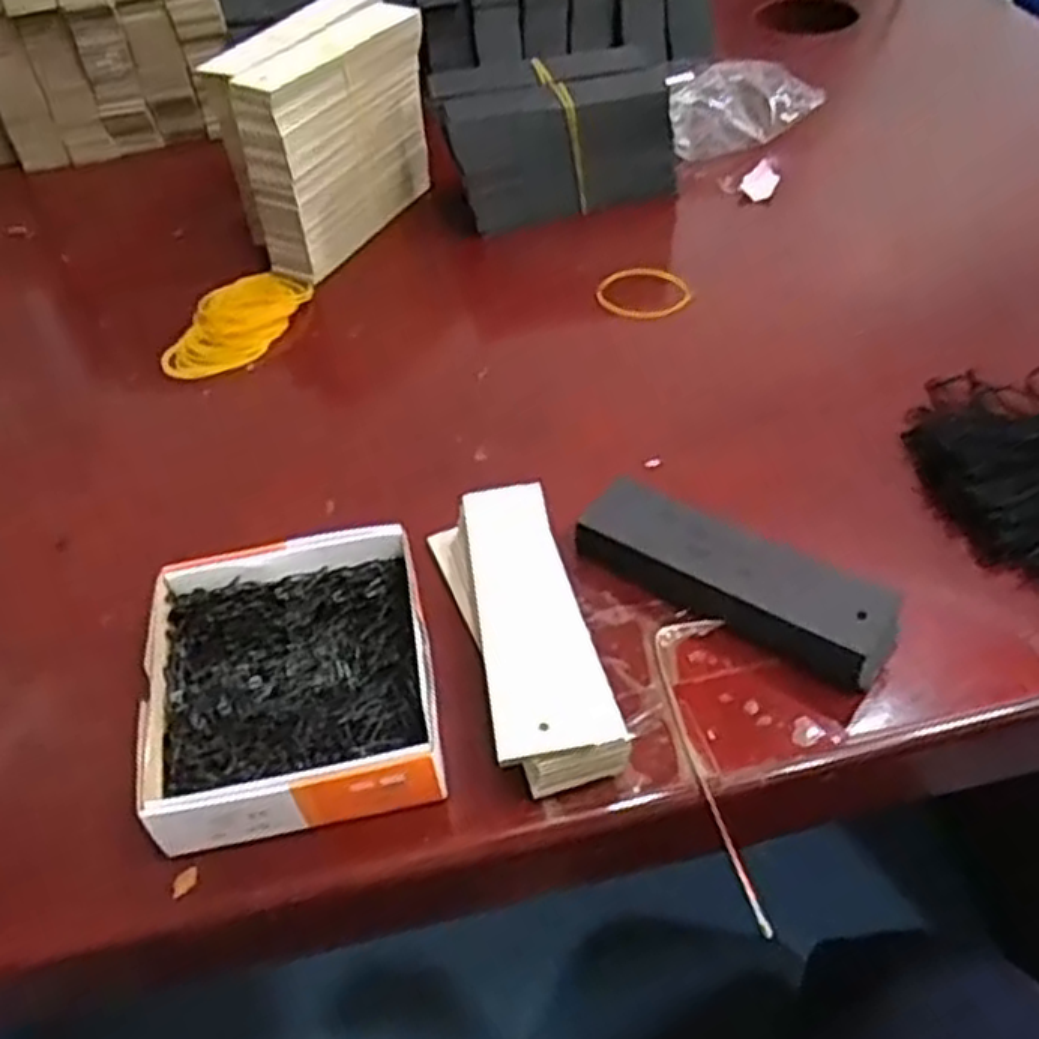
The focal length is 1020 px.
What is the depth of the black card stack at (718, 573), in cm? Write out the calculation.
Edges: (592, 501), (893, 653)
Physical size ~ 13.1 cm
Size in the image = sqrt((893 - 592)**2 + (653 - 501)**2) = 337 px
Depth = focal length * physical size / size in the image = 1020 * 13.1 / 337 = 39.6 cm
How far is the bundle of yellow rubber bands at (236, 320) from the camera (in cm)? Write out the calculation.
Edges: (282, 274), (182, 381)
Physical size ~ 8.2 cm
Size in the image = sqrt((282 - 182)**2 + (381 - 274)**2) = 146 px
Depth = focal length * physical size / size in the image = 1020 * 8.2 / 146 = 57.3 cm
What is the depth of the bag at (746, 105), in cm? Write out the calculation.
Edges: (672, 138), (825, 94)
Physical size ~ 10.8 cm
Size in the image = sqrt((825 - 672)**2 + (138 - 94)**2) = 159 px
Depth = focal length * physical size / size in the image = 1020 * 10.8 / 159 = 69.3 cm
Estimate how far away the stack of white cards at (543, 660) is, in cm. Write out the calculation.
Edges: (472, 492), (577, 788)
Physical size ~ 11.8 cm
Size in the image = sqrt((577 - 472)**2 + (788 - 492)**2) = 314 px
Depth = focal length * physical size / size in the image = 1020 * 11.8 / 314 = 38.3 cm
